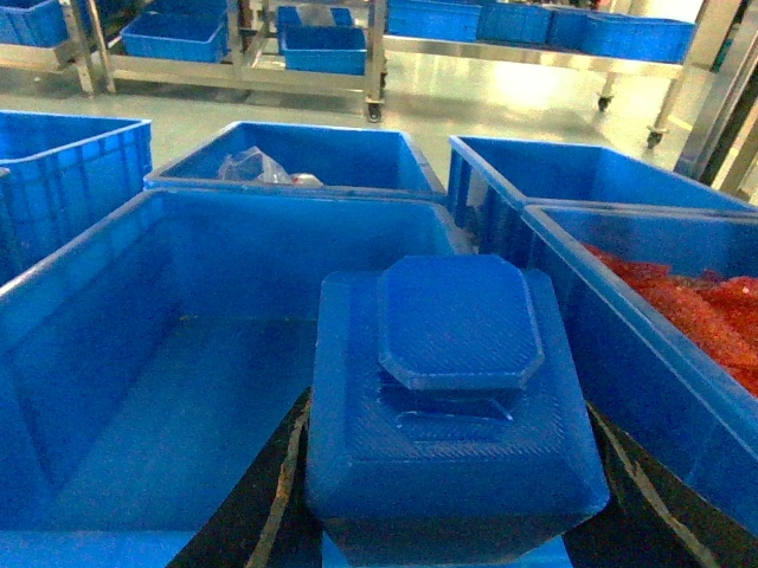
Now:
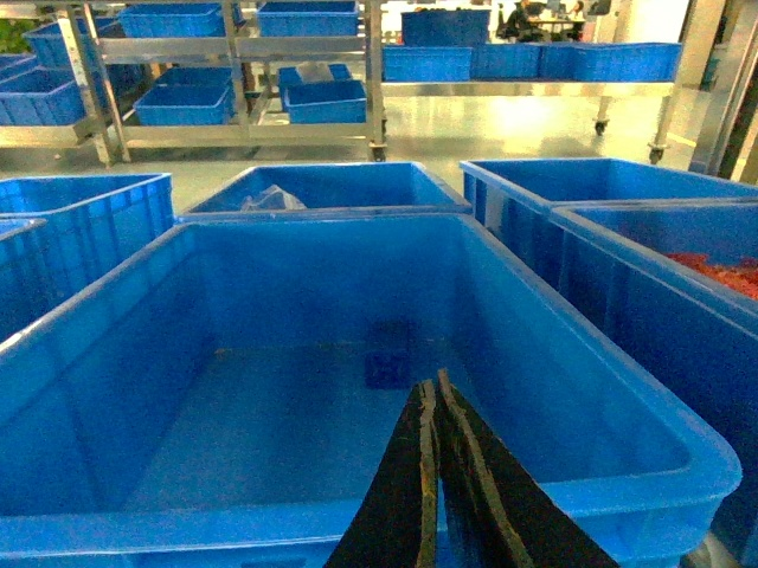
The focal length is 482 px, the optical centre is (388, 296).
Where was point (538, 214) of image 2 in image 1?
[512, 209]
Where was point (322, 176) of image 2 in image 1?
[308, 139]
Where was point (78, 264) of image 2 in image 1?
[45, 215]
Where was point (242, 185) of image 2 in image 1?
[223, 142]
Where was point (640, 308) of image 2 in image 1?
[590, 322]
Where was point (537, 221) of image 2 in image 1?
[511, 214]
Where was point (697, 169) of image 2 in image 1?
[682, 169]
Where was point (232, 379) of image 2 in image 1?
[194, 348]
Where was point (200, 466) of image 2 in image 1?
[153, 437]
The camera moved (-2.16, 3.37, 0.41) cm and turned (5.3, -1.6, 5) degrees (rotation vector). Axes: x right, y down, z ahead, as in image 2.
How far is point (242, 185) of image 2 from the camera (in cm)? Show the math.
Match in image 1: (223, 142)
Lens distortion: small
Without the rotation = (223, 142) rotated by (-5.3, 1.6, -5) degrees = (231, 205)
Disparity in y = 205 - 185 = 20 px
Pixels from centre = 205 - 296 = -91 px
Depth = (focal length * move down - pixels from centre * move ahead) / disparity = (482 * 3.37 - (-91) * 0.41) / 20 = (1624.34 - (-37.31)) / 20 = 1661.65 / 20 = 83.1 cm
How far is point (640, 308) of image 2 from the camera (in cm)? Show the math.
Match in image 1: (590, 322)
Lens distortion: small
Without the rotation = (590, 322) rotated by (-5.3, 1.6, -5) degrees = (611, 349)
Disparity in y = 349 - 308 = 41 px
Pixels from centre = 349 - 296 = 53 px
Depth = (focal length * move down - pixels from centre * move ahead) / disparity = (482 * 3.37 - 53 * 0.41) / 41 = (1624.34 - 21.73) / 41 = 1602.61 / 41 = 39.1 cm
